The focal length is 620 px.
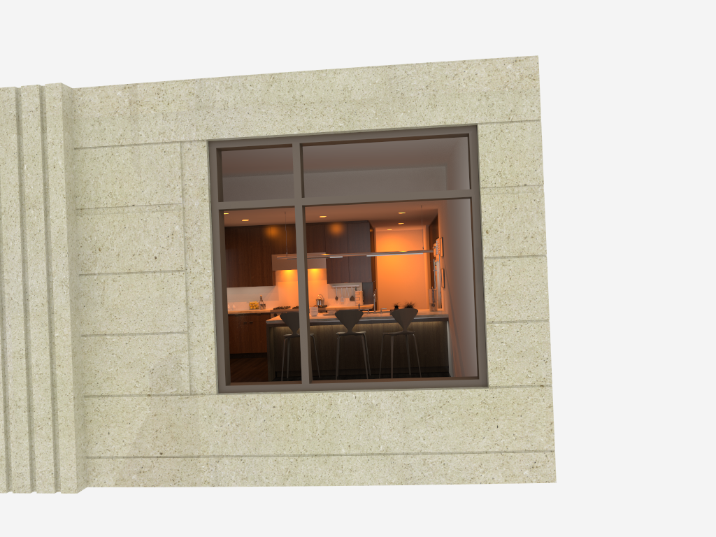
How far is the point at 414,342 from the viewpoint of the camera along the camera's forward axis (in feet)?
31.0

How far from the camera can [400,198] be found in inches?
208

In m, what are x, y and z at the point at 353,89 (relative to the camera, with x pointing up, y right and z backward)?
(1.51, -0.04, -5.22)

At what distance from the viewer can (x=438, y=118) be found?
516 cm

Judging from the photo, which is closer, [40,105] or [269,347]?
[40,105]

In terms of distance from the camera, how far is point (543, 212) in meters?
5.10

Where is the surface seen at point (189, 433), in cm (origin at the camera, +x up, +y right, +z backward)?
(-143, -145, -535)

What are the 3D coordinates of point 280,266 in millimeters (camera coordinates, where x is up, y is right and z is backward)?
(48, -1544, -12278)

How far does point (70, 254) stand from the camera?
535 centimetres

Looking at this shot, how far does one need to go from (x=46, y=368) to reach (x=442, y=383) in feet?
11.2

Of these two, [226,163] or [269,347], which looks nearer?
[226,163]

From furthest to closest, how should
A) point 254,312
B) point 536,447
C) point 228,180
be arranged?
point 254,312 > point 228,180 > point 536,447

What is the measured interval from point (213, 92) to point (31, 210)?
6.15 feet

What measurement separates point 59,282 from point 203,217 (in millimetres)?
1348

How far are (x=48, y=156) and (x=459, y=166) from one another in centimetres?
404

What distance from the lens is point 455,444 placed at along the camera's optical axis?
5150 millimetres

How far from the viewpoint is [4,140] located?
538cm

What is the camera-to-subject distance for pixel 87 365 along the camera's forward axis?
5456 millimetres

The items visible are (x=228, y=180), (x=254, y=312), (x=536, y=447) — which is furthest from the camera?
(x=254, y=312)

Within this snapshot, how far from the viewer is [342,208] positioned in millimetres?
9764

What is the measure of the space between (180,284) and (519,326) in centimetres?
290

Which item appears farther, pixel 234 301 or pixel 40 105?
pixel 234 301

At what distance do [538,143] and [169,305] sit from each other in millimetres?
3404
